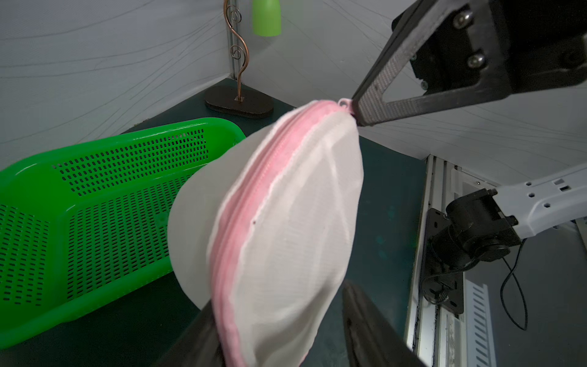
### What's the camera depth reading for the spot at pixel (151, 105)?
Its depth is about 57.6 centimeters.

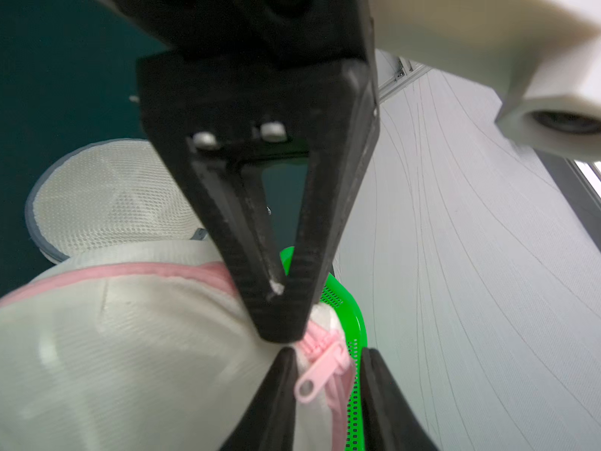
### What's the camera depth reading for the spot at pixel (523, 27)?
Its depth is about 5.6 centimeters.

